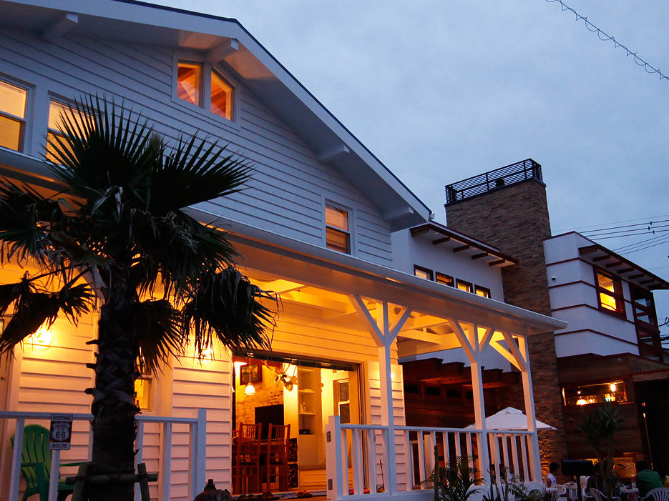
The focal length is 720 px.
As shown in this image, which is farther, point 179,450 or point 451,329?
point 451,329

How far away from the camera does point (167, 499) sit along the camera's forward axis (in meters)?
6.63

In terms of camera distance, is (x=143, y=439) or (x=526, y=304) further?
(x=526, y=304)

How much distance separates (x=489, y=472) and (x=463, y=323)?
2399mm

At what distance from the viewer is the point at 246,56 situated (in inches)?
449

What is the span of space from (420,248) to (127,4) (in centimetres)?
1000

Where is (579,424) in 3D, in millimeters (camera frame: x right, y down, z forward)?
(6297, 4515, 19090)

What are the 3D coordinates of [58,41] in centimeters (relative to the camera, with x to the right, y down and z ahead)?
(-372, -282, 951)

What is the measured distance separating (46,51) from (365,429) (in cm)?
675

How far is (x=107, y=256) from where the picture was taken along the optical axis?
5.39 meters

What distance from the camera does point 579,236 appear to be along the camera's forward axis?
21.4 metres

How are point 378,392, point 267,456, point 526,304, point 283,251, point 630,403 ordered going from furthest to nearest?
point 526,304, point 630,403, point 378,392, point 267,456, point 283,251

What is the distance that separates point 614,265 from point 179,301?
19.8m

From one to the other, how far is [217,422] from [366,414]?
3290mm

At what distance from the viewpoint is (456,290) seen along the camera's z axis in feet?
35.7

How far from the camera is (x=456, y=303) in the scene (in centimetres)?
1118

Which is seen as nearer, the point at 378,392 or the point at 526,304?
the point at 378,392

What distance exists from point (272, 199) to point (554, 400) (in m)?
11.8

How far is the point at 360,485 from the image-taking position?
885 centimetres

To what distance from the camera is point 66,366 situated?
846cm

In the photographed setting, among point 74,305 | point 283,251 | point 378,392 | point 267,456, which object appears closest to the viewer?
point 74,305

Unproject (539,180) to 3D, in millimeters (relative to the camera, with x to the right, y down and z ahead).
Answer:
(6347, -2169, 23261)

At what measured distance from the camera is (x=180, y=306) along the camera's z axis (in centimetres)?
824
